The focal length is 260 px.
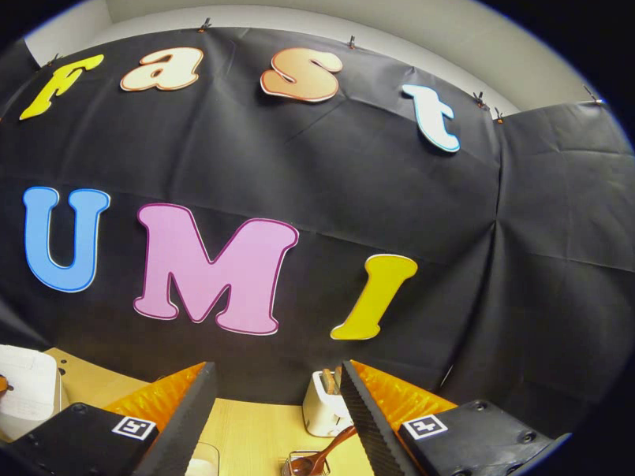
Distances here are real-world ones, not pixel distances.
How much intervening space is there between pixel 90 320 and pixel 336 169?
79.6 cm

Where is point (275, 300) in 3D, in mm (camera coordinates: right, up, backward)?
(-94, -164, -559)

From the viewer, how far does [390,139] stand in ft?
2.027

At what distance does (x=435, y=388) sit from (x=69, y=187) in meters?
1.321

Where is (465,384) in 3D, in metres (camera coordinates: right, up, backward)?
(0.501, -0.495, -0.570)

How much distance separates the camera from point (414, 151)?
637 mm

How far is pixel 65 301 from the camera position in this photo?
40.4 cm

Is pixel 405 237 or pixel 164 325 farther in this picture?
pixel 405 237

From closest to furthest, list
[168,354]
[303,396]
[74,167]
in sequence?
[74,167]
[168,354]
[303,396]

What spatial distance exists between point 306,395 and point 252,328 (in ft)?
1.141

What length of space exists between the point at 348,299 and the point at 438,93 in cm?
84.8

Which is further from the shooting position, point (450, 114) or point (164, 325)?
point (450, 114)

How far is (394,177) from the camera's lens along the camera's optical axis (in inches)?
24.41

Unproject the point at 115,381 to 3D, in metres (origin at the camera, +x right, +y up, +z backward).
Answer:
(-0.619, -0.513, -0.478)

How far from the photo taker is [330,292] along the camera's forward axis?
0.597 m

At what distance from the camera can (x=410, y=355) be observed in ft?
2.237

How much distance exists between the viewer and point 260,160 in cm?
53.1

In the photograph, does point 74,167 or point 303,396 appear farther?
point 303,396

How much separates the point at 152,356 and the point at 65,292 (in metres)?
0.331

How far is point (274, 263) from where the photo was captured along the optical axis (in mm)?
541

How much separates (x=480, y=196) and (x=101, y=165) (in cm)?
109.4

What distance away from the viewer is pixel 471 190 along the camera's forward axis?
70.1cm

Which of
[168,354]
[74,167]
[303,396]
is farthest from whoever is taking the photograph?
[303,396]
